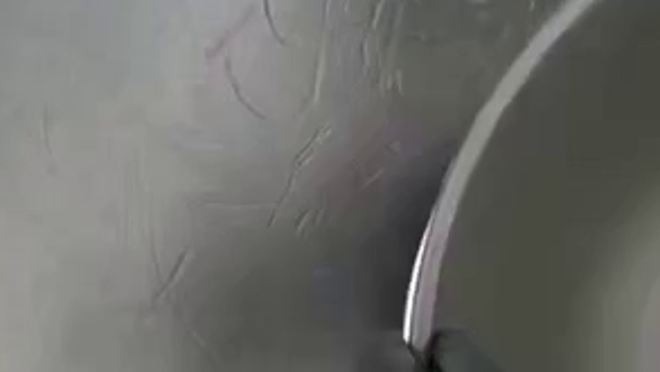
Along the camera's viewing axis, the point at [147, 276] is 205 mm out.
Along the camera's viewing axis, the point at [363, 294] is 210 mm out.
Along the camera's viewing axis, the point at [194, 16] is 210 mm out.
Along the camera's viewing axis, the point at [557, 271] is 143 mm out.
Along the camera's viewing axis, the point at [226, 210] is 208 mm out.
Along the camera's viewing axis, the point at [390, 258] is 211 mm out.
